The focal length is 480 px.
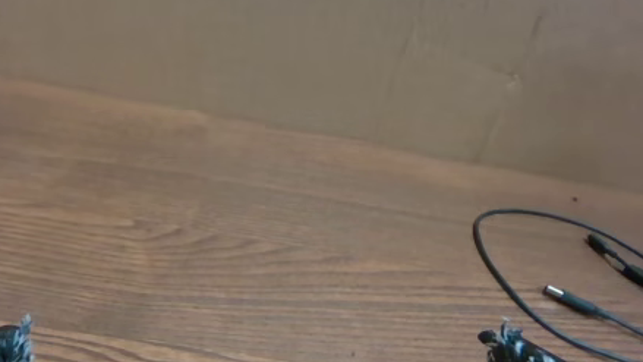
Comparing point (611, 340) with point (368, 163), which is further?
point (368, 163)

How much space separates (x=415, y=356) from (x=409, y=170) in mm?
301

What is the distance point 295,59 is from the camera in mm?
591

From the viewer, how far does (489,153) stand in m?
0.676

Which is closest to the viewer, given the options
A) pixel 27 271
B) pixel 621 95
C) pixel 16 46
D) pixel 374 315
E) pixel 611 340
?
pixel 27 271

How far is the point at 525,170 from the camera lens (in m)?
0.691

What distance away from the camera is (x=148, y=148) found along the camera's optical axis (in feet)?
1.609

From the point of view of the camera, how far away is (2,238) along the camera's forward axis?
326 millimetres

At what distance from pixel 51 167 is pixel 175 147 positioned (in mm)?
130

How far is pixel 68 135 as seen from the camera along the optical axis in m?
0.474

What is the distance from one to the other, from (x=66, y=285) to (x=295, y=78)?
38.5 centimetres

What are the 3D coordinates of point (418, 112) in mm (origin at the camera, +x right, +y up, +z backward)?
(123, 89, -639)

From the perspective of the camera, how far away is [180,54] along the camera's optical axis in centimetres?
57.5

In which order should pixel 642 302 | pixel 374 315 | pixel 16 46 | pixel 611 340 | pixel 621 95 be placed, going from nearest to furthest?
1. pixel 374 315
2. pixel 611 340
3. pixel 642 302
4. pixel 16 46
5. pixel 621 95

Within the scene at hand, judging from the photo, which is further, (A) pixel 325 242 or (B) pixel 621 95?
(B) pixel 621 95

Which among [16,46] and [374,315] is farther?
[16,46]

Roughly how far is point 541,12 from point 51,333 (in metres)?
0.603

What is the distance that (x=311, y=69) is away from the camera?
59.9cm

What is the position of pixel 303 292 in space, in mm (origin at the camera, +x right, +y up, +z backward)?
(-14, -84, -360)

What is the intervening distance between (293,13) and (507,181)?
34.5cm

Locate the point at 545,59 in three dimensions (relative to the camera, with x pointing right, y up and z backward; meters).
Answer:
(0.273, 0.149, -0.619)

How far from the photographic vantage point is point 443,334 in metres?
0.360

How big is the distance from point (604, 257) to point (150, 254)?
0.455 m
